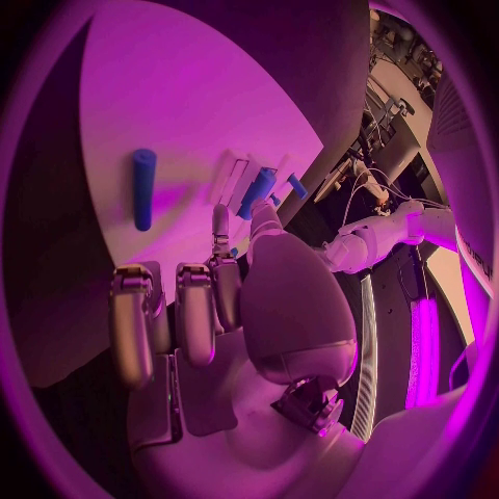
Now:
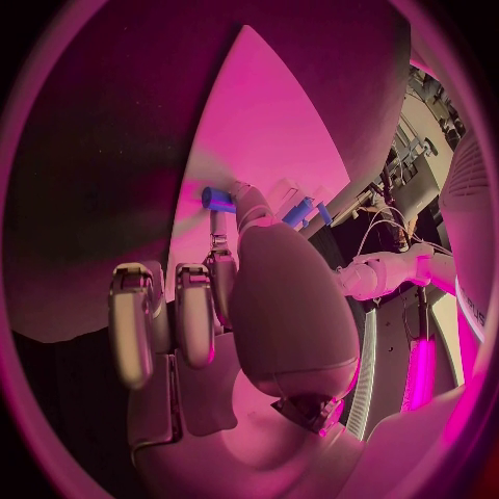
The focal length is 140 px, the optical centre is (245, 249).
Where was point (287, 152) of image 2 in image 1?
[219, 114]
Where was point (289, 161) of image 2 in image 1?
[227, 126]
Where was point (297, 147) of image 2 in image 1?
[233, 105]
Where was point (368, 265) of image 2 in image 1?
[356, 235]
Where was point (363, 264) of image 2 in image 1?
[350, 234]
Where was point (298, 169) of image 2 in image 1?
[246, 136]
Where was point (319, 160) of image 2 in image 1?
[273, 120]
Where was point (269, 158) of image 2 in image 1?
[195, 128]
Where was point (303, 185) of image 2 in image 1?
[260, 156]
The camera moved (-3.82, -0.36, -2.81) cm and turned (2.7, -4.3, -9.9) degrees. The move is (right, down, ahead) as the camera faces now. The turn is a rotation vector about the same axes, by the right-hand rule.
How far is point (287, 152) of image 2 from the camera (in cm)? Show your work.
Match in image 1: (219, 114)
Lens distortion: too large to triangulate
Depth ≈ 11.5 cm
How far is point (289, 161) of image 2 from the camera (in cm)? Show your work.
Match in image 1: (227, 126)
Lens distortion: too large to triangulate
Depth ≈ 12.7 cm
